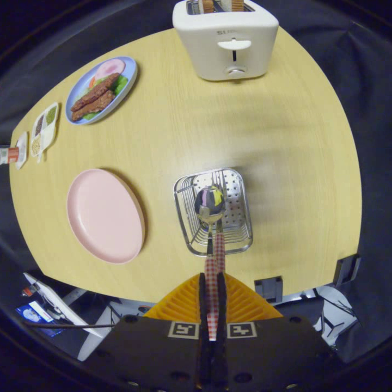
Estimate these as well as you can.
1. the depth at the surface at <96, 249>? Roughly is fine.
approximately 33 centimeters
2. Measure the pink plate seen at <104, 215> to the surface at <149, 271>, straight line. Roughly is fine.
approximately 17 centimeters
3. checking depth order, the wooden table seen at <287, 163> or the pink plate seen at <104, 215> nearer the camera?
the wooden table
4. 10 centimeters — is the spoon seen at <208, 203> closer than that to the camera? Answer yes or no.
no
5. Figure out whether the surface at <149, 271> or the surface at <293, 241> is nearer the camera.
the surface at <293, 241>
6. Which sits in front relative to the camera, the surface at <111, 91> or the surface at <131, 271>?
the surface at <111, 91>
